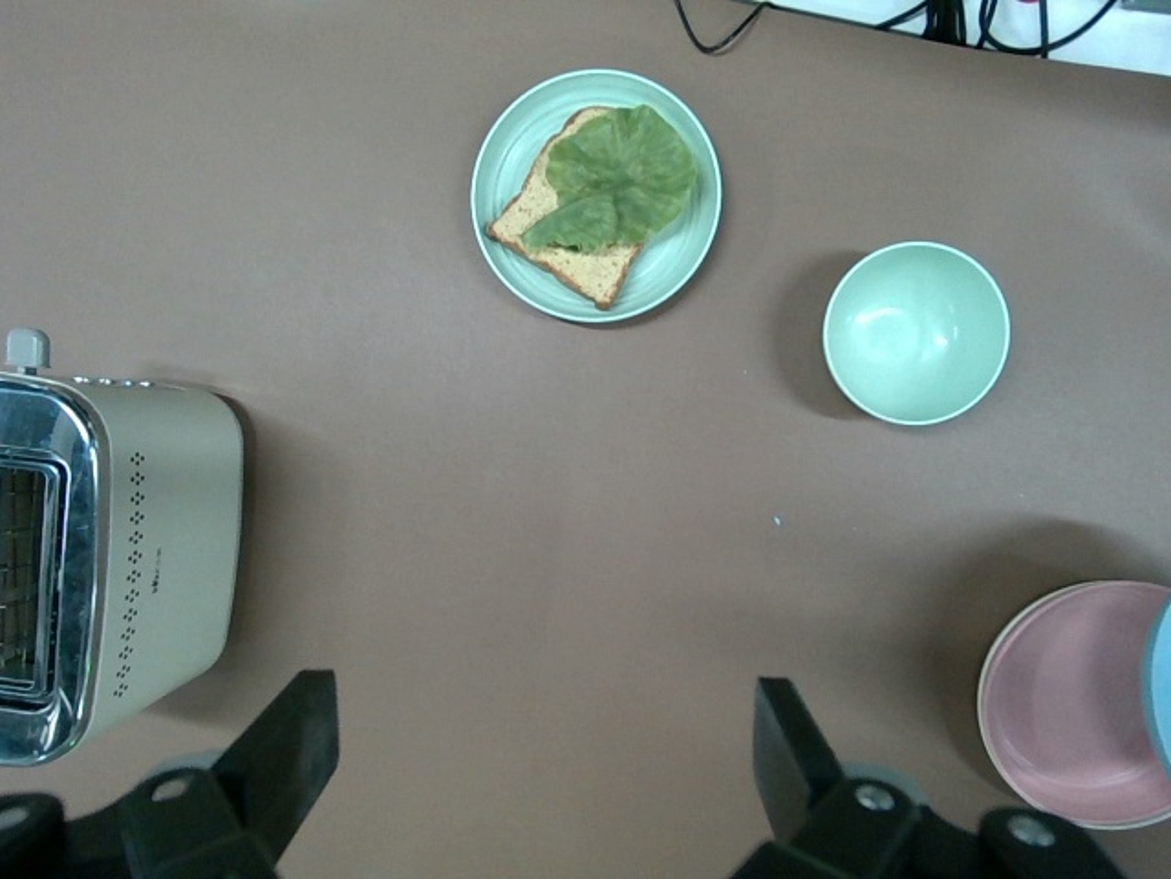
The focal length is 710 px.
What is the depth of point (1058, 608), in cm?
54.8
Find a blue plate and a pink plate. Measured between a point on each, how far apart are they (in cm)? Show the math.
Blue plate: at (672, 255), depth ≈ 57.2 cm
Pink plate: at (1063, 722), depth ≈ 55.9 cm
Offset across the image ≈ 48.6 cm
Depth offset = 57.2 - 55.9 = 1.3 cm
Total distance = √(offset across the image² + depth offset²) = √(48.6² + 1.3²) = 48.6 cm
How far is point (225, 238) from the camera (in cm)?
60.4
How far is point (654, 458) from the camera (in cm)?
58.9
